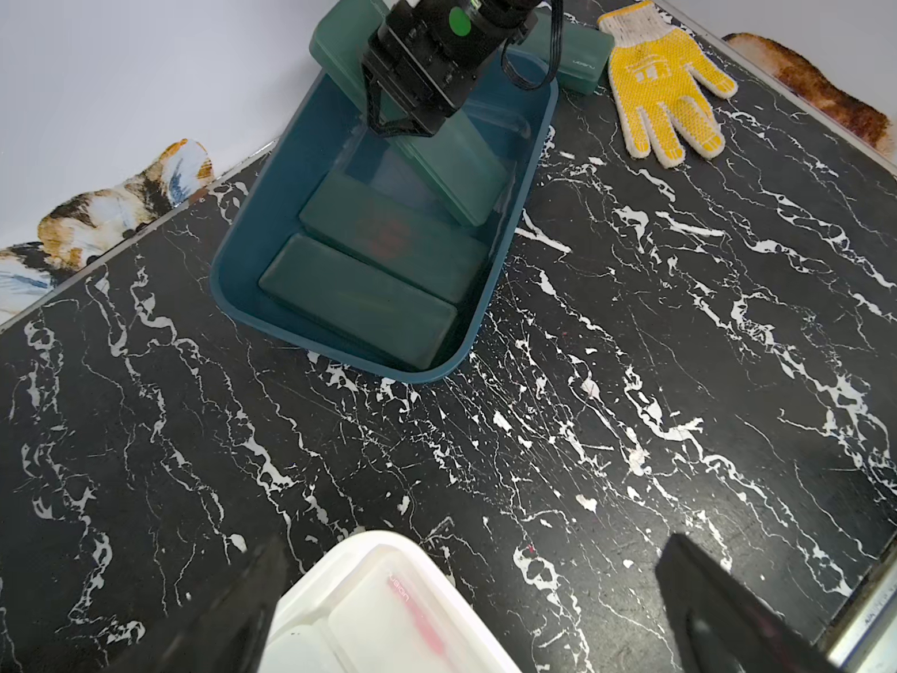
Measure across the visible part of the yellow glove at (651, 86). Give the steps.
Physical size ≈ 13.5 cm
Edge pixels: (614, 96), (719, 69)
Size in pixels = √((719 - 614)² + (96 - 69)²) = 108 px
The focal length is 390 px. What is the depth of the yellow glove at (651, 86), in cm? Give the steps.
Distance = focal length × physical size / size in pixels = 390 × 13.5 / 108 = 48.8 cm
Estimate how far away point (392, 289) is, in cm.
37.2
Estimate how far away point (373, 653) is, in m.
0.30
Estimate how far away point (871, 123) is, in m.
0.49
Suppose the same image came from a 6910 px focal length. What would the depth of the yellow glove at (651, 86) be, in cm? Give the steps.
Distance = focal length × physical size / size in pixels = 6910 × 13.5 / 108 = 863.8 cm
